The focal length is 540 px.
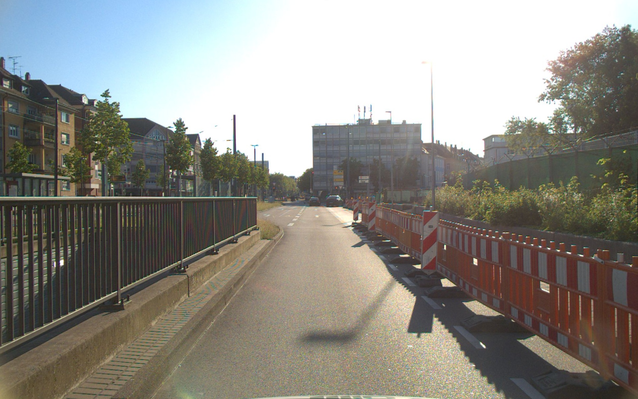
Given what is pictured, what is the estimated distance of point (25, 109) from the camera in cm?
7590

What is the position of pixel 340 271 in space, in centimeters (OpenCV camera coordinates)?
(34, 149, 1110)

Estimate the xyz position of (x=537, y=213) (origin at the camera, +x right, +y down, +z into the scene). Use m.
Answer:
(5.56, 0.43, 13.96)

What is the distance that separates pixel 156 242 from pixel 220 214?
4.40 metres

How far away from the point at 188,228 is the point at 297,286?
222cm

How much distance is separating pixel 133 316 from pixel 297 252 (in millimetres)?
9900

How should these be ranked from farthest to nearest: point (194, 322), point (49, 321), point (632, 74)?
point (632, 74) → point (194, 322) → point (49, 321)

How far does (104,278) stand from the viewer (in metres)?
4.81

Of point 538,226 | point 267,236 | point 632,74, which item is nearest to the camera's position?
point 538,226

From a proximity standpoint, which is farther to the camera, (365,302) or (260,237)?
(260,237)

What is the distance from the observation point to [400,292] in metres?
8.74

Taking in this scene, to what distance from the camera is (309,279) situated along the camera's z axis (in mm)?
10209

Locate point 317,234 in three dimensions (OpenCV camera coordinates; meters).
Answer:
(-0.27, 1.46, 21.44)

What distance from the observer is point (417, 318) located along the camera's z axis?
695 cm

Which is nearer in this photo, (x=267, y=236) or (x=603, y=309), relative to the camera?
(x=603, y=309)

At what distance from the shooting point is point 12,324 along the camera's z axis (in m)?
3.29

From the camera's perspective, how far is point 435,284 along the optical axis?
9.26 metres

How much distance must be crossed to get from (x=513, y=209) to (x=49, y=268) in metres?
12.7

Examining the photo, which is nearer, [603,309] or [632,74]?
[603,309]

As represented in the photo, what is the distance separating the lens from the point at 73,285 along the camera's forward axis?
13.8 feet

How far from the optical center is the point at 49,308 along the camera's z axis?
380cm

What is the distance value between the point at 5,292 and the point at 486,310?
604cm

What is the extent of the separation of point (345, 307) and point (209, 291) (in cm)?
198
